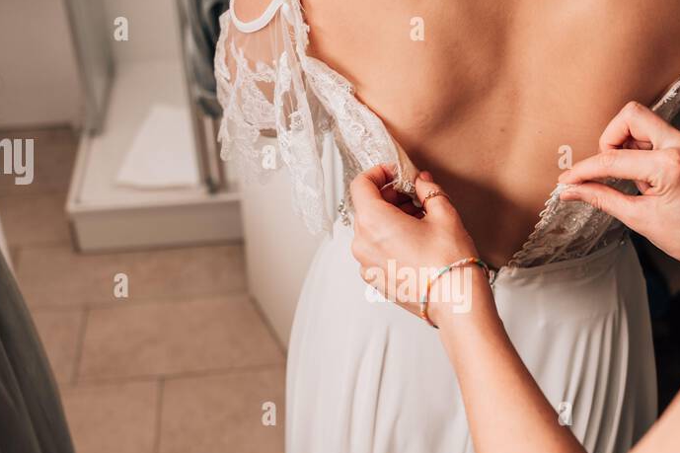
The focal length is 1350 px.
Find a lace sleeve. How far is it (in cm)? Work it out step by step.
Location: (272, 112)
Edges: (229, 13), (314, 233)
Size in the image = √((314 - 229)² + (233 - 13)²) = 236 px
Real size ≈ 18.5 cm
Distance from the camera = focal length × real size / size in the image = 1350 × 18.5 / 236 = 105.8 cm
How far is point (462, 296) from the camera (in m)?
0.88
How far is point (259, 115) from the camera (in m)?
1.08
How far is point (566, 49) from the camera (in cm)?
97.4
